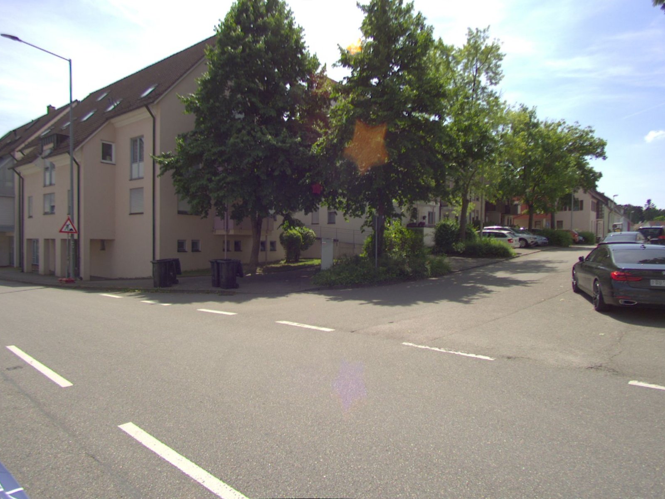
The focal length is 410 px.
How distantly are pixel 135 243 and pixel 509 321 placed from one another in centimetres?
1944

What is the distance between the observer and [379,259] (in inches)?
688

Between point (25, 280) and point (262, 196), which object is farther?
point (25, 280)

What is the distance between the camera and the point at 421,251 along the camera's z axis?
20.1m

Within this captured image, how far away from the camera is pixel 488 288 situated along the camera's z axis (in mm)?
14061

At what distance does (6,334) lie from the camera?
7.40 m

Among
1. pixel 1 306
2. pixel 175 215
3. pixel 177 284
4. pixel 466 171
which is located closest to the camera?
pixel 1 306

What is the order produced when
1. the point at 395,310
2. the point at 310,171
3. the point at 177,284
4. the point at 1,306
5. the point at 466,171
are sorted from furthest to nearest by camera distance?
the point at 466,171
the point at 310,171
the point at 177,284
the point at 1,306
the point at 395,310

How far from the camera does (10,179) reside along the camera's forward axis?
33.1 m

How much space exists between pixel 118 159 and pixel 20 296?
36.4 ft

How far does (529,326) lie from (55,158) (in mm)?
25197

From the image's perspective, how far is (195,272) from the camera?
20829 mm

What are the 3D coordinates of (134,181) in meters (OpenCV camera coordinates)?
(-10.69, -3.57, 21.85)

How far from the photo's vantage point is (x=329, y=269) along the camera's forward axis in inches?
702

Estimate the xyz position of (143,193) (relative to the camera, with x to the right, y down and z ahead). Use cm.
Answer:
(-1001, -287, 2136)

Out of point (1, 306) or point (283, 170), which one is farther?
point (283, 170)

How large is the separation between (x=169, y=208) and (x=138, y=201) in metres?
2.15

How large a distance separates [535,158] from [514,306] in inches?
1143

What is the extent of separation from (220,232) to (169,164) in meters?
5.27

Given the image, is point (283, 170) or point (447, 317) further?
point (283, 170)

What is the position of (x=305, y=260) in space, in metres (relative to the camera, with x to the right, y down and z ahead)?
(-1.78, 0.72, 27.26)

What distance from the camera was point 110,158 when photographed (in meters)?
23.4

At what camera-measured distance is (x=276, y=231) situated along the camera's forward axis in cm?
2771
